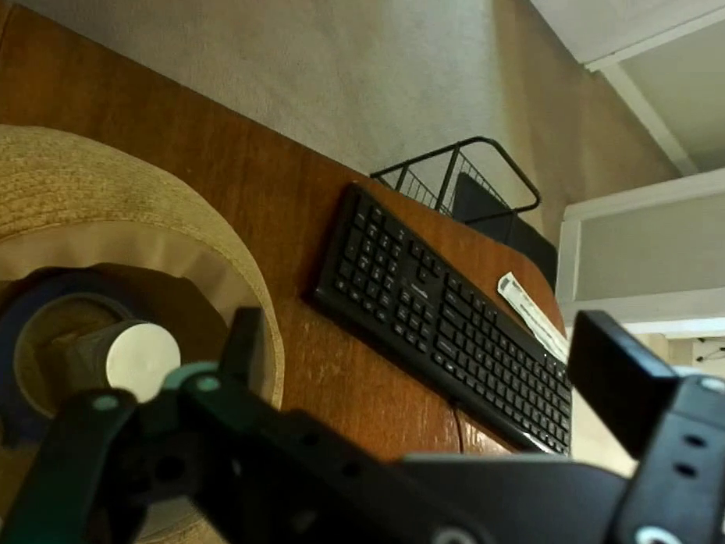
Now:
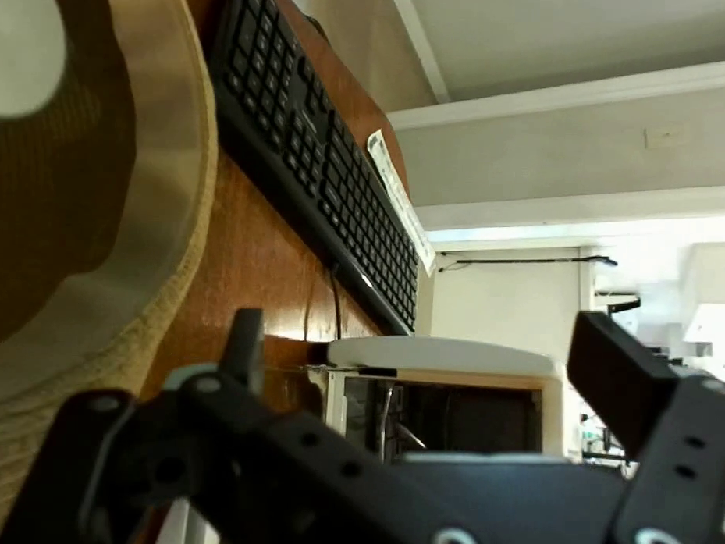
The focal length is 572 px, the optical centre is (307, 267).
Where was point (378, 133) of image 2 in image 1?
[508, 275]
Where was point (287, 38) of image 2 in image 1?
[393, 233]
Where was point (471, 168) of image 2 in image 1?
[712, 248]
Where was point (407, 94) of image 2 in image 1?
[633, 168]
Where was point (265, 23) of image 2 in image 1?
[371, 230]
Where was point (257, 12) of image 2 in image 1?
[363, 225]
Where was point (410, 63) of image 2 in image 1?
[635, 136]
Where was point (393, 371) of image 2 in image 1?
hidden
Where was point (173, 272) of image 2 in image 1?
hidden
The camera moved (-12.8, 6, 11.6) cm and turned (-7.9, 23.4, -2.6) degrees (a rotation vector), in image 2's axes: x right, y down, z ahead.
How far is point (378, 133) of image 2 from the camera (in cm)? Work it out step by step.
Same point in image 1: (508, 275)
Lens distortion: small
Without the rotation = (508, 275) rotated by (7.9, -23.4, 2.6) degrees = (268, 200)
Disparity in x = 268 − 378 = -110 px
Pixels from centre = 268 − 307 = -39 px
Depth = (focal length × move right − pixels from centre × move ahead) ÷ disparity = (572 × (-12.8) − (-39) × 11.6) ÷ (-110) = (-7321.6 − (-452.4)) ÷ (-110) = -6869.2 ÷ (-110) = 62.4 cm
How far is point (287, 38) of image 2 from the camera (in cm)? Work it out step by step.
Same point in image 1: (393, 233)
Lens distortion: small
Without the rotation = (393, 233) rotated by (7.9, -23.4, 2.6) degrees = (158, 149)
Disparity in x = 158 − 287 = -129 px
Pixels from centre = 158 − 307 = -149 px
Depth = (focal length × move right − pixels from centre × move ahead) ÷ disparity = (572 × (-12.8) − (-149) × 11.6) ÷ (-129) = (-7321.6 − (-1728.4)) ÷ (-129) = -5593.2 ÷ (-129) = 43.4 cm
